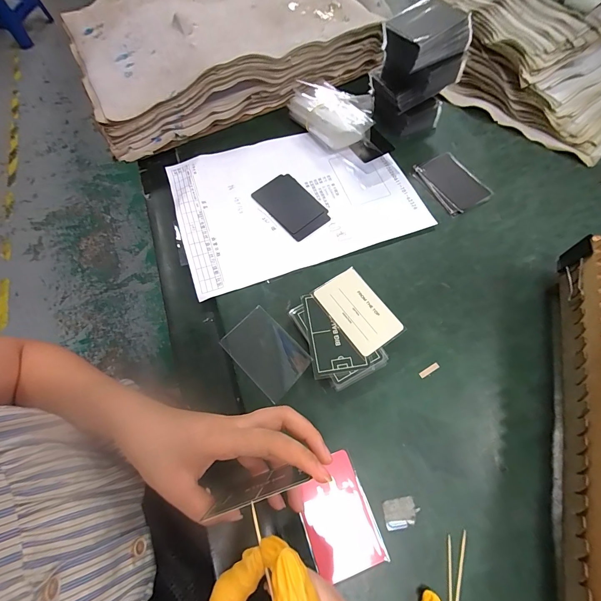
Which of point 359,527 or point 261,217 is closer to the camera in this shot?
point 359,527

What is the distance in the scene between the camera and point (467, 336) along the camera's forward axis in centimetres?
33.2

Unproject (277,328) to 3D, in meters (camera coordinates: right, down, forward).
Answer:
(-0.024, 0.029, 0.332)

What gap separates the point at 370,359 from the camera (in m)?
0.306

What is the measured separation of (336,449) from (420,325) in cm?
15.1

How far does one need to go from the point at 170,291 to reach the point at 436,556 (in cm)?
35.6

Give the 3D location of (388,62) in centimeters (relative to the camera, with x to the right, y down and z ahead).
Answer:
(11.7, -31.7, 42.4)

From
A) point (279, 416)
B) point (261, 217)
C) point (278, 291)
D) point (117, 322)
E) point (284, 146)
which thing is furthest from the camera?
point (117, 322)

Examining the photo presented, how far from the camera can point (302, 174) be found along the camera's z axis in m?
0.423

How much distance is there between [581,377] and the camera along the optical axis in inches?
10.77

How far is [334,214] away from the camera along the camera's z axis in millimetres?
396

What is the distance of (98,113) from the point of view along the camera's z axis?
1.294ft

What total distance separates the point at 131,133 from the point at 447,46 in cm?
39.5

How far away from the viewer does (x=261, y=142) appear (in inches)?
17.37

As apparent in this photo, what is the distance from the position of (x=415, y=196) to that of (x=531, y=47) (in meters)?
0.286

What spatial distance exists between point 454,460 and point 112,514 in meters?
0.292

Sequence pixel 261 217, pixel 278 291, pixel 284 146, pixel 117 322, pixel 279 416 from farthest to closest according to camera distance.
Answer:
pixel 117 322, pixel 284 146, pixel 261 217, pixel 278 291, pixel 279 416

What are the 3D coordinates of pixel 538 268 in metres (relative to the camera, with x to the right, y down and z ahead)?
(0.271, -0.037, 0.363)

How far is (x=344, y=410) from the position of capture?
0.998 ft

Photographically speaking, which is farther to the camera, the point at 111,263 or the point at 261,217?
the point at 111,263

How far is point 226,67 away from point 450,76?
279 millimetres

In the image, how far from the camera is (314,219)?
39.0 centimetres

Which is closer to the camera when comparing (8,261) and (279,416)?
(279,416)
